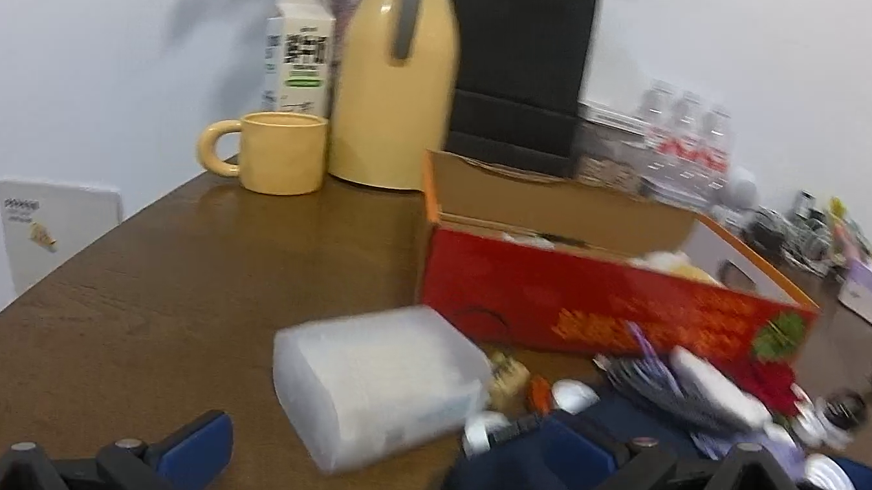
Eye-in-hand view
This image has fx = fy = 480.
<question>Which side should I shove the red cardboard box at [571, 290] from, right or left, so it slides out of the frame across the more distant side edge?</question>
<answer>right</answer>
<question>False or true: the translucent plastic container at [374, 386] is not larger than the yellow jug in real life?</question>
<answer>true</answer>
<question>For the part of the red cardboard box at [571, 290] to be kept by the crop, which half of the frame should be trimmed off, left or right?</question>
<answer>left</answer>
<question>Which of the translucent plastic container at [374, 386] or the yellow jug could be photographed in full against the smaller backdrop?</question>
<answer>the translucent plastic container</answer>
